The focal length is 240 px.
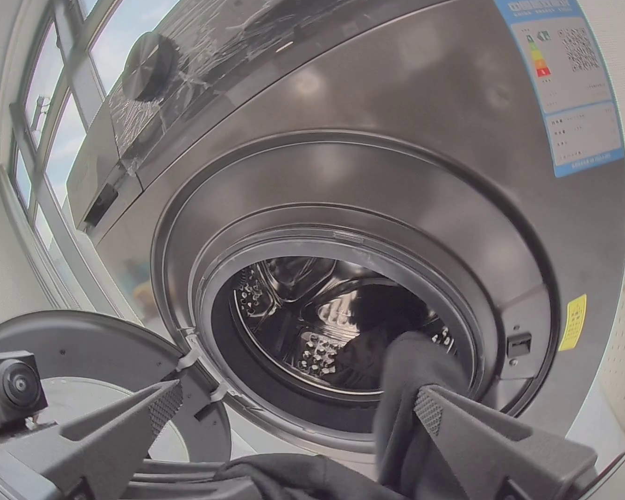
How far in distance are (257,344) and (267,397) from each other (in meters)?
0.091

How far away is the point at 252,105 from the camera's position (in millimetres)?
147

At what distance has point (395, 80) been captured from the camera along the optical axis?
12.0 centimetres

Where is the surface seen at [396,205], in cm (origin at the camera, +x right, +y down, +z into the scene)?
(5.6, -2.9, 15.7)

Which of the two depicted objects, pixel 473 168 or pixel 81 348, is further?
pixel 81 348

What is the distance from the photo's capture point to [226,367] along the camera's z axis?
310mm

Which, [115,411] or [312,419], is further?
[312,419]

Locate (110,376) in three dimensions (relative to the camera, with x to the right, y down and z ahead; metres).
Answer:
(-0.257, 0.161, 0.225)

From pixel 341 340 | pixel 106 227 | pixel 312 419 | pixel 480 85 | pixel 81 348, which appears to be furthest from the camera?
pixel 341 340

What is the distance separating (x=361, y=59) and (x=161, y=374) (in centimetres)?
39.1

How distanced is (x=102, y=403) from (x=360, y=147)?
1.328 feet

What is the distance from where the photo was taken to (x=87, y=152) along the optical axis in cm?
21.6

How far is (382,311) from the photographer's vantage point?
1.732 ft

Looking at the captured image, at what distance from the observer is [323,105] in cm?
13.8

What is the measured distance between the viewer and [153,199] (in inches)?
8.25

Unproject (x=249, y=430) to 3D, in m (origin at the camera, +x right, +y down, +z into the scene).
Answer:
(-0.116, 0.348, 0.386)

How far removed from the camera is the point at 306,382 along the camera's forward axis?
383 mm

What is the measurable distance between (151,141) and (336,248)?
184mm

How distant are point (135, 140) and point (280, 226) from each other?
15.9 centimetres

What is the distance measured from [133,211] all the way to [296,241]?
19.2 centimetres

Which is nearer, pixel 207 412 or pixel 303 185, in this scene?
pixel 303 185

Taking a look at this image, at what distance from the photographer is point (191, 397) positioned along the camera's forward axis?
0.939 feet

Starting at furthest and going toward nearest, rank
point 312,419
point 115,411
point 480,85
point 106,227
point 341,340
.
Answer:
point 341,340 → point 312,419 → point 106,227 → point 480,85 → point 115,411
